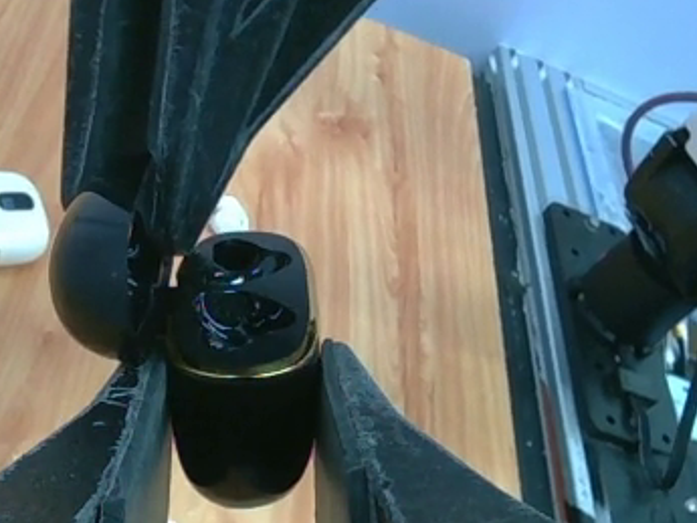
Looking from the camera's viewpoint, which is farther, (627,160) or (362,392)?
(627,160)

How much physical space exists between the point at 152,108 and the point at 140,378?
47 millimetres

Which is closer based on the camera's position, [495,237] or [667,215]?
[667,215]

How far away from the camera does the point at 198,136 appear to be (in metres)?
0.141

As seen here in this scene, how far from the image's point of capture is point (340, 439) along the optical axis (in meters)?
0.102

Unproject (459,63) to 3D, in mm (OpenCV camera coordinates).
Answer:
(93, -169, 759)

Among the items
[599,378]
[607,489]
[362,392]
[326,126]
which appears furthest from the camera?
[326,126]

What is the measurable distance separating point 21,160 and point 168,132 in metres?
0.361

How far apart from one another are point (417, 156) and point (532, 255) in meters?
0.107

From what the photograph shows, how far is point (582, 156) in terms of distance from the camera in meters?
0.748

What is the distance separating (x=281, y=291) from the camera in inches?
5.18

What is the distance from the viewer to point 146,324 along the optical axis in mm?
124

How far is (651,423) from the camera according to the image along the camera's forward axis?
555 millimetres

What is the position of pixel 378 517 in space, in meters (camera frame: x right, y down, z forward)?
(0.002, 0.023, 0.079)

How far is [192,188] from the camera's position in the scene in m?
0.145

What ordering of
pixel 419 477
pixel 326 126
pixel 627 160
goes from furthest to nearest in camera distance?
pixel 627 160 → pixel 326 126 → pixel 419 477

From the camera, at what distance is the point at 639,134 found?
0.822 metres

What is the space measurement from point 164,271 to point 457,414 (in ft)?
1.242

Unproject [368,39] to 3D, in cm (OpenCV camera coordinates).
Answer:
(1.5, -18.1, 71.7)

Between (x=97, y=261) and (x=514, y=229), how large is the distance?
544mm

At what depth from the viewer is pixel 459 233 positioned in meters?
0.606

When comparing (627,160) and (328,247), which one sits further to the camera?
(627,160)

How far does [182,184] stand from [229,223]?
35.7 cm
